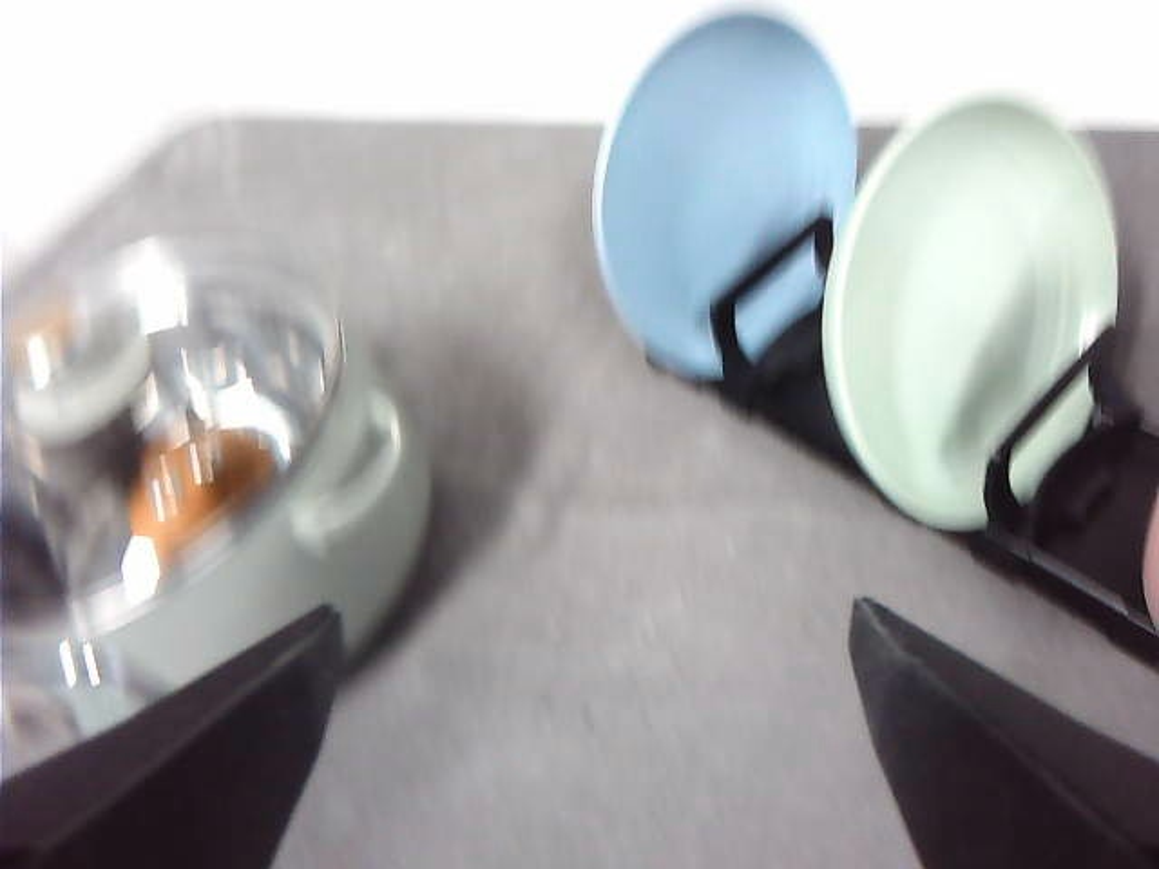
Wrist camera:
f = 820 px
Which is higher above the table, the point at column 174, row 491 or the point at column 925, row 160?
point at column 925, row 160

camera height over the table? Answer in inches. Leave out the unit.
15.7

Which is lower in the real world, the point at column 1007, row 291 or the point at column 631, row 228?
point at column 1007, row 291

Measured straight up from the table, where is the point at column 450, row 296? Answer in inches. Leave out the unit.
0.0

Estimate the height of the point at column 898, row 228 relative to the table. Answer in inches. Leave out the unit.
5.7

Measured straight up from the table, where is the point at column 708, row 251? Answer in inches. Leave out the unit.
3.0

